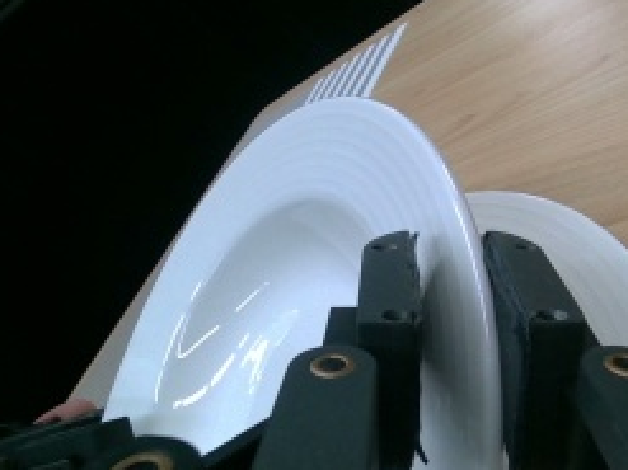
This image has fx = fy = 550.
Which is nearer in depth, the spot at pixel <286, 29> or the spot at pixel <568, 49>?
the spot at pixel <568, 49>
Measure the straight-line distance from the spot at pixel <286, 29> to the spot at pixel <603, 179>. (in cm) Say it as you would aloud.
one hundred twenty-two centimetres
The spot at pixel <603, 179>: more than 40 centimetres from the lens or not?
no
Could you figure out which of the spot at pixel <204, 344> and the spot at pixel <319, 242> is farther away?
the spot at pixel <204, 344>
